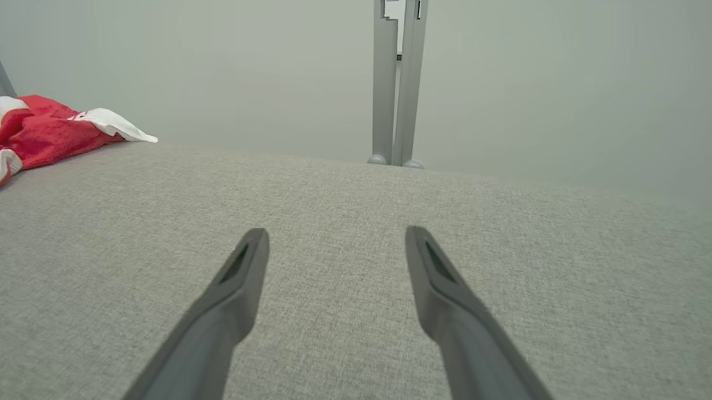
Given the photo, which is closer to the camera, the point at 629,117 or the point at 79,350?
the point at 79,350

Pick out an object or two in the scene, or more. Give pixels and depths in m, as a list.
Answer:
- post (397, 64): 0.572 m

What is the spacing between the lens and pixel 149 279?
0.189 meters

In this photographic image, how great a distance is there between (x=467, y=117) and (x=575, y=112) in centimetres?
14.9

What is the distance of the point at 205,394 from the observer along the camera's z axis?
61 mm

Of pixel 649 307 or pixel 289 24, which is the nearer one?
pixel 649 307

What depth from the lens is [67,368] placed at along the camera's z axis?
143 millimetres

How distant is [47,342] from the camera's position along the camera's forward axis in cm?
15.3

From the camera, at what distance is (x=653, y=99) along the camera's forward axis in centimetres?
49.8

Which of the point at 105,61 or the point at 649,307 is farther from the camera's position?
the point at 105,61

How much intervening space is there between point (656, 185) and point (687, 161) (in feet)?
0.164

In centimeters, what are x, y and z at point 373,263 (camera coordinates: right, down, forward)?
(1.0, 3.8, 20.4)

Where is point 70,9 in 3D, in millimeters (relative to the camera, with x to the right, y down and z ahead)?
(-601, -405, 663)

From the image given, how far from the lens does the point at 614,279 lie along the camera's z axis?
0.200 meters

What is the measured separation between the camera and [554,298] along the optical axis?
18.6 centimetres

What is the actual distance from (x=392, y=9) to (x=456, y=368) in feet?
1.857

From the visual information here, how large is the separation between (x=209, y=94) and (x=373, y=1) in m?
0.369

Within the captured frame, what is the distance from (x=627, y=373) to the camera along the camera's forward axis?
0.495 ft
